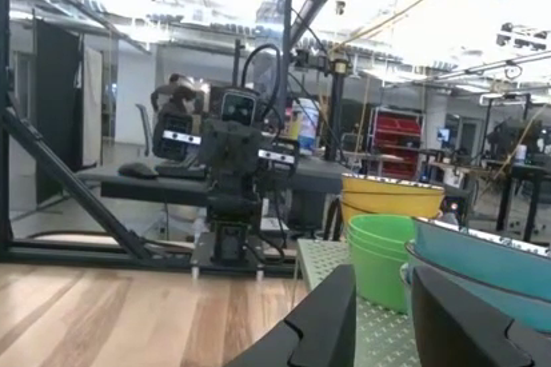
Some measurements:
Prompt: What's the remaining forward stroke to the green bowl near (376,267)? Roughly is fine.
Response: ~20 cm

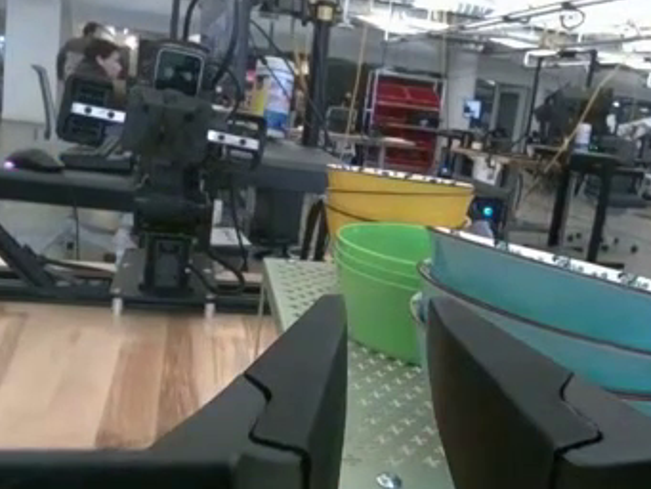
Prompt: What's the remaining forward stroke to the green bowl near (377,298)? Roughly is fine.
Response: ~20 cm

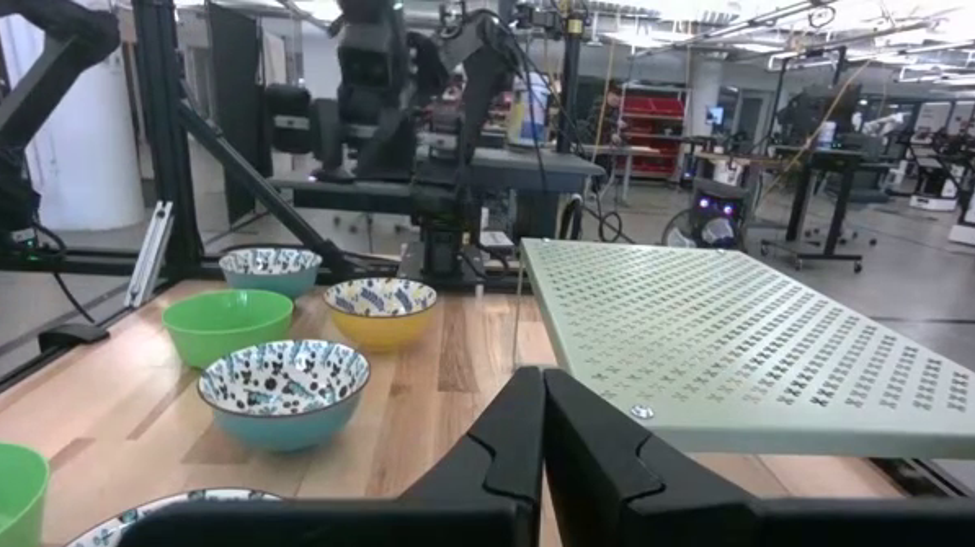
Prompt: What's the remaining forward stroke to the plain green bowl near (7,471)? Roughly is fine.
Response: ~16 cm

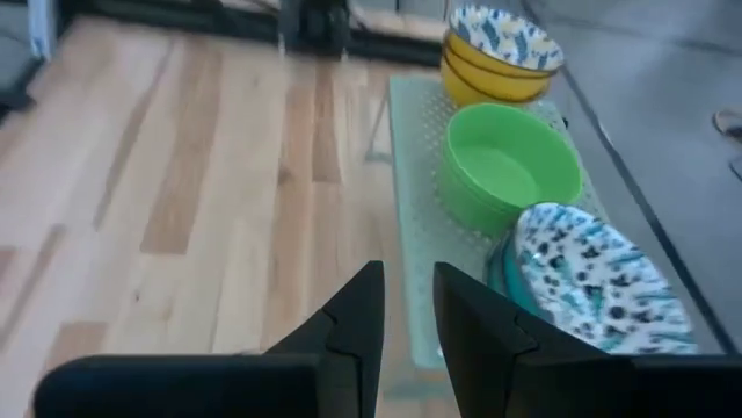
Prompt: What's the remaining forward stroke to the top green bowl near (511,157)? Roughly is fine.
Response: ~27 cm

